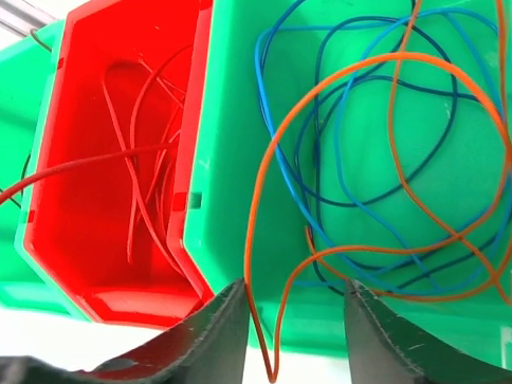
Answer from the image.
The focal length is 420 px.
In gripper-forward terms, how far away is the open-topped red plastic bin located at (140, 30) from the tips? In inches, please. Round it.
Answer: About 7 inches
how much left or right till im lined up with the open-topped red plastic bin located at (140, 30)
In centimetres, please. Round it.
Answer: Left: 9 centimetres
